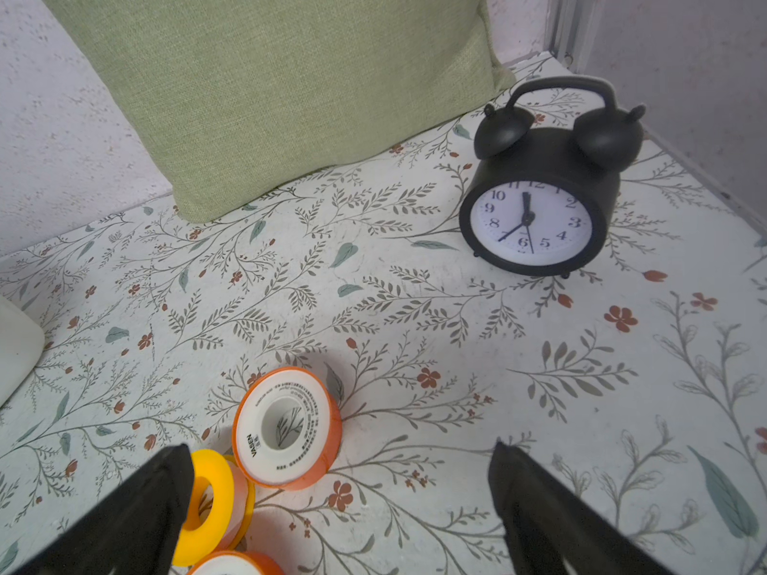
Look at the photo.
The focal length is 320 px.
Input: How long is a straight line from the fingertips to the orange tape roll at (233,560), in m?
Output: approx. 0.145 m
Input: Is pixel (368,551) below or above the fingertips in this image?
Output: below
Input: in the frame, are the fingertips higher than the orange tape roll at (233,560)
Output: yes
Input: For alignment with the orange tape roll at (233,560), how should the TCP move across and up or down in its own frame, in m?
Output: left 0.061 m; down 0.127 m
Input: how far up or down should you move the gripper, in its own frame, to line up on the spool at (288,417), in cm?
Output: down 10.7 cm
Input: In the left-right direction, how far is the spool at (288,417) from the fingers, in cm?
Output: left 4.1 cm
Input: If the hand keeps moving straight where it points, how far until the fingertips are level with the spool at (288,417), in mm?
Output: approx. 114 mm
